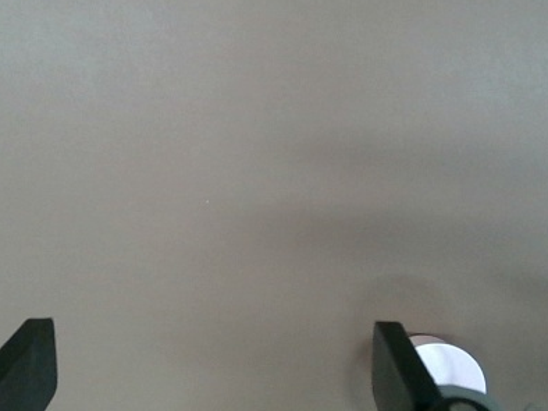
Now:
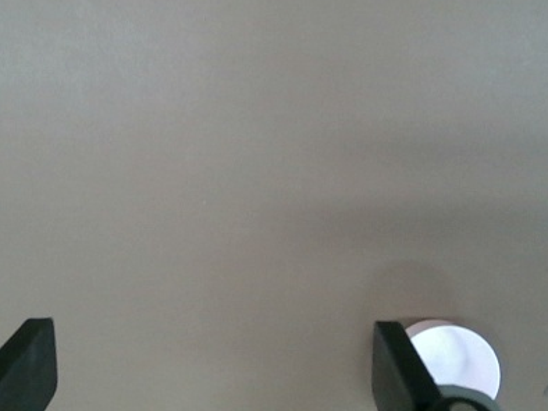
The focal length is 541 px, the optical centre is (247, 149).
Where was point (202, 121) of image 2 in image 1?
[213, 119]
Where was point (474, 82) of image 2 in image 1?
[486, 105]
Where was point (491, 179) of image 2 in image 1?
[493, 201]
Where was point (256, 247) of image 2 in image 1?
[256, 251]
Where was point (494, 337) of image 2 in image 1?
[481, 356]
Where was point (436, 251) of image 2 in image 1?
[433, 268]
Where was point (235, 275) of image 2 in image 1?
[233, 277]
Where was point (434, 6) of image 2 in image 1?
[455, 25]
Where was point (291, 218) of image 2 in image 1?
[294, 224]
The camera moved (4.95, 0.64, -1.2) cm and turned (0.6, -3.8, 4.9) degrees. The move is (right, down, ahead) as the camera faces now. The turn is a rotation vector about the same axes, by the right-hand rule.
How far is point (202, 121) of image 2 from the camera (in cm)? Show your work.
Same point in image 1: (213, 119)
Lens distortion: small
With the camera's turn undone = (213, 119) rotated by (-0.6, 3.8, -4.9) degrees = (247, 126)
Parallax in x = 247 - 202 = 45 px
Pixels from centre = 247 - 247 = 0 px
Depth = (focal length · move right - pixels from centre · move ahead) / parallax = (541 · 4.95 - 0 · (-1.2)) / 45 = (2677.95 - 0) / 45 = 2677.95 / 45 = 59.5 cm
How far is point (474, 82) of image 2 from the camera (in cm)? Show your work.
Same point in image 1: (486, 105)
Lens distortion: small
With the camera's turn undone = (486, 105) rotated by (-0.6, 3.8, -4.9) degrees = (525, 87)
Parallax in x = 525 - 474 = 51 px
Pixels from centre = 525 - 247 = 278 px
Depth = (focal length · move right - pixels from centre · move ahead) / parallax = (541 · 4.95 - 278 · (-1.2)) / 51 = (2677.95 - (-333.6)) / 51 = 3011.55 / 51 = 59.1 cm
